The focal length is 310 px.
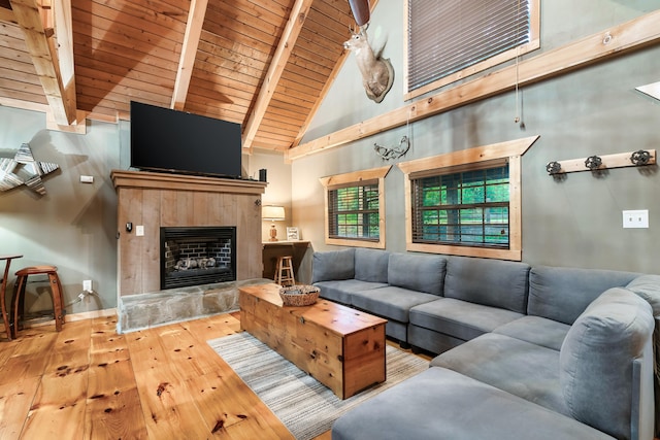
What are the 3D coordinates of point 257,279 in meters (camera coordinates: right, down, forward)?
(-1.09, 0.90, 4.62)

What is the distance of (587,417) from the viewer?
1.15 meters

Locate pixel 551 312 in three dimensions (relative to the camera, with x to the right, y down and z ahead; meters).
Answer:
(1.72, 0.72, 2.40)

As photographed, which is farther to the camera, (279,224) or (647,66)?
(279,224)

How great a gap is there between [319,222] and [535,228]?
11.2 ft

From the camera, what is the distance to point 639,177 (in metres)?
2.26

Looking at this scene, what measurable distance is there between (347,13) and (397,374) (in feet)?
15.6

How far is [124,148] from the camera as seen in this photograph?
4.25m

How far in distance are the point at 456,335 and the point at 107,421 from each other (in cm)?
248

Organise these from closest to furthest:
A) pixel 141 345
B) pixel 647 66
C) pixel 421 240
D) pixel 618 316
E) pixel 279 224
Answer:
pixel 618 316, pixel 647 66, pixel 141 345, pixel 421 240, pixel 279 224

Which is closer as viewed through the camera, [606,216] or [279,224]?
[606,216]

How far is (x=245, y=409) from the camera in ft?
6.61

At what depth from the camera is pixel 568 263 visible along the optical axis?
103 inches

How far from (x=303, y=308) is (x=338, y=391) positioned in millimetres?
724

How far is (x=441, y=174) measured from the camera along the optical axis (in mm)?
3588

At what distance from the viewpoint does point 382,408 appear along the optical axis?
1282mm

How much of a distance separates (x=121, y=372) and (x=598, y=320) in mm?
3166

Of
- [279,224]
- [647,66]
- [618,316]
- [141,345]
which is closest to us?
[618,316]

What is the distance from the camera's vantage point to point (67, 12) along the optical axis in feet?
10.1

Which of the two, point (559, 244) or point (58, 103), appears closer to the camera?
point (559, 244)

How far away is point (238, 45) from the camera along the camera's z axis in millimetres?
4242

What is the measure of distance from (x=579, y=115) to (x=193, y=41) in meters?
4.03

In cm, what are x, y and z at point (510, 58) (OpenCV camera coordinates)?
(172, -154, 293)
